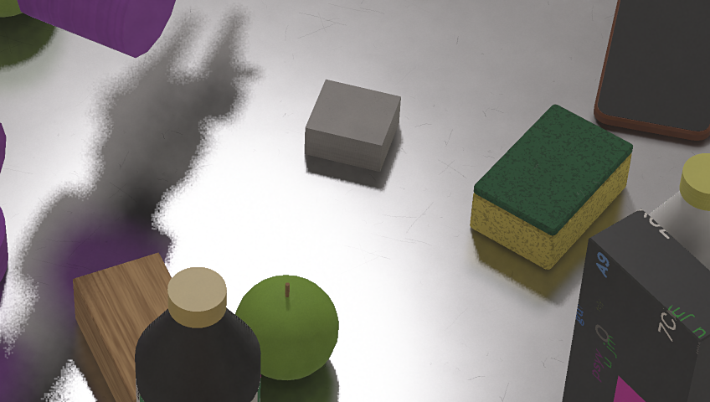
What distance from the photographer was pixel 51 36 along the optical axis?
1.634 metres

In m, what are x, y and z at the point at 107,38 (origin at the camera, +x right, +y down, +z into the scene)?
(-0.144, -0.095, 1.450)

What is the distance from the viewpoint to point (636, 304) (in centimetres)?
128.4

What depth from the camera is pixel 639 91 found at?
1608 millimetres

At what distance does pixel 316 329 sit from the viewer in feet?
4.638

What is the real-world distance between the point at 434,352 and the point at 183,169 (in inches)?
8.25

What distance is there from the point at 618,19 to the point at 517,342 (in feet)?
0.929

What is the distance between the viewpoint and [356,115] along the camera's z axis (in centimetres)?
156.2

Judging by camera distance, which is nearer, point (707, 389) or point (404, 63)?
point (707, 389)

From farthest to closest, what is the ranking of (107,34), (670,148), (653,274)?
(670,148) > (107,34) > (653,274)

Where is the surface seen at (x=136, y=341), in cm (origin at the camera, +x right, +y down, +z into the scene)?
(-12.4, 8.0, 141.5)

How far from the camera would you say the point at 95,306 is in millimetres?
1431

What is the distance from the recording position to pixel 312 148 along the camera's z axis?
1.565 metres

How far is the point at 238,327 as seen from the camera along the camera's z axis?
4.230 feet

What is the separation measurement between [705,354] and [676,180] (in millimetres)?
319

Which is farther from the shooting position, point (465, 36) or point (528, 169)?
point (465, 36)

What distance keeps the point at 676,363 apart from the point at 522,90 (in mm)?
377
